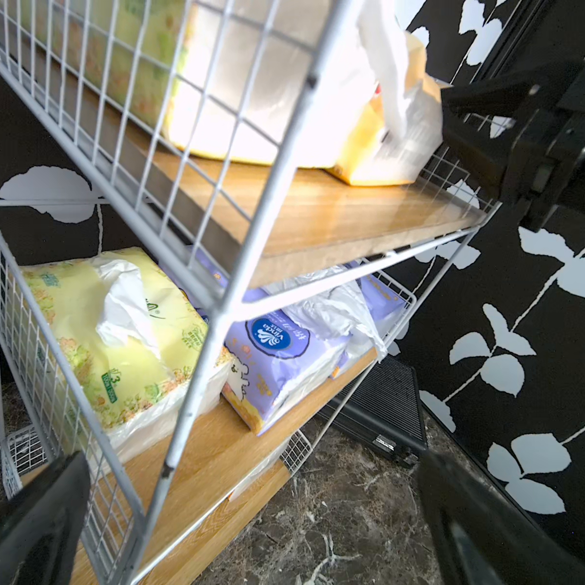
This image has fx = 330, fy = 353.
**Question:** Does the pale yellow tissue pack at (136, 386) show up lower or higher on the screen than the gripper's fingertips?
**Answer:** Higher.

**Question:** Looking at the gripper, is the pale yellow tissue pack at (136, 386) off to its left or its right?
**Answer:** left

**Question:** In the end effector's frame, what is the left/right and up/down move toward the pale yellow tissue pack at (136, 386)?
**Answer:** 6.3cm to the left and 3.2cm down.

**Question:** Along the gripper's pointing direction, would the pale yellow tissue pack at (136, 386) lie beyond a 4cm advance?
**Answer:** Yes.

